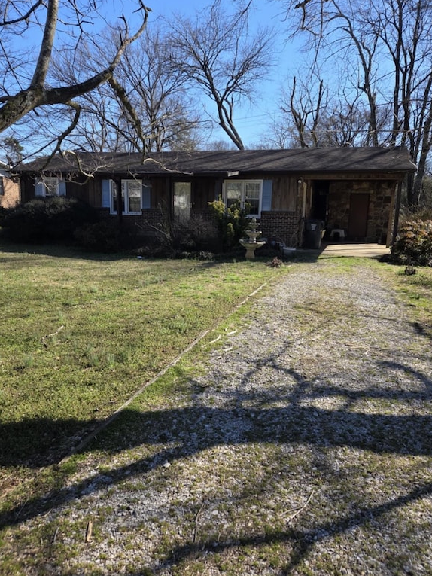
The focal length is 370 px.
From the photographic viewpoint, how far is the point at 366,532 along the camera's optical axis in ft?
6.92

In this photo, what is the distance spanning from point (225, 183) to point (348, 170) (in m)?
4.70

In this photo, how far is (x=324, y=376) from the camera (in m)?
4.03

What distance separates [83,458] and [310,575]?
163 centimetres

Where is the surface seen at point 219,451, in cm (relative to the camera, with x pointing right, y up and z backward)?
(3, -120, -280)

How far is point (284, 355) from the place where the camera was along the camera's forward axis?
457 centimetres

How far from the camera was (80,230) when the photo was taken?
13859 mm

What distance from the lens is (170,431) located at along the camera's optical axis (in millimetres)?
3021

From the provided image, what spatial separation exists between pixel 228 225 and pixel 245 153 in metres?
5.97

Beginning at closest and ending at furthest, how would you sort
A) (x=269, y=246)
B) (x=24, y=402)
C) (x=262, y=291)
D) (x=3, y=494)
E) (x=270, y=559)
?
(x=270, y=559), (x=3, y=494), (x=24, y=402), (x=262, y=291), (x=269, y=246)

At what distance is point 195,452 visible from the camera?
2.79 m

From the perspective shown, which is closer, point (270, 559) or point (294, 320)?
point (270, 559)

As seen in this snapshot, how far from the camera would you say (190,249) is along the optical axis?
13.2m

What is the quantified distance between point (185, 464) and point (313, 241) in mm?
12824

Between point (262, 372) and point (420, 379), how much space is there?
1668 millimetres

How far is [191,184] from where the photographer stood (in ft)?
50.8

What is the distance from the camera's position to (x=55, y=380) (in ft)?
12.5

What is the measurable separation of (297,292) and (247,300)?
1.28 meters

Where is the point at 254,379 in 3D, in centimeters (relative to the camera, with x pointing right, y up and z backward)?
(41, -96, -396)

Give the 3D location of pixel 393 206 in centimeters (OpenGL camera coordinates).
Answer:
(665, 305, -1389)

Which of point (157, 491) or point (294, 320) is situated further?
point (294, 320)

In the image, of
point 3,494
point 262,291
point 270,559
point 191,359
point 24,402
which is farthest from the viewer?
point 262,291
